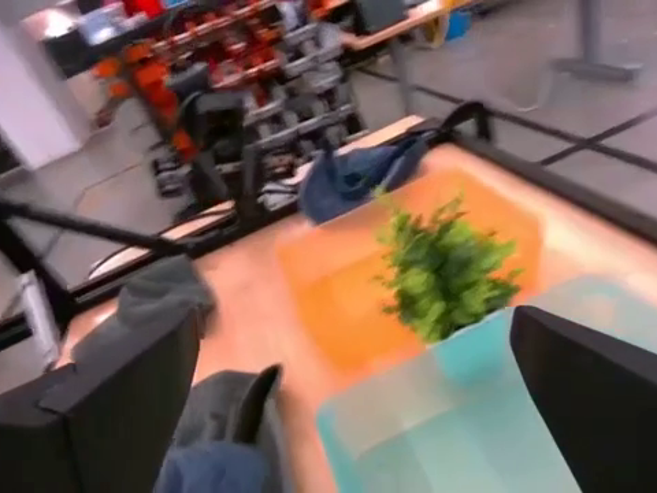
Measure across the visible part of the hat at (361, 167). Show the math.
Real span: about 21.3 cm
Edge pixels: (298, 199), (420, 139)
Span in the image = sqrt((420 - 298)^2 + (199 - 139)^2) = 136 px
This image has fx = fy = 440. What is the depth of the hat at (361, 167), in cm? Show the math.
Distance from the camera = focal length * real span / span in the image = 440 * 21.3 / 136 = 68.9 cm
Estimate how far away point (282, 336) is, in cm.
53.0
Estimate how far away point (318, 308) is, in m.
0.541
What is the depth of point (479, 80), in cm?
338.7
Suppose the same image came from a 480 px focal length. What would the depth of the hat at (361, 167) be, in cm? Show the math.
Distance from the camera = focal length * real span / span in the image = 480 * 21.3 / 136 = 75.2 cm
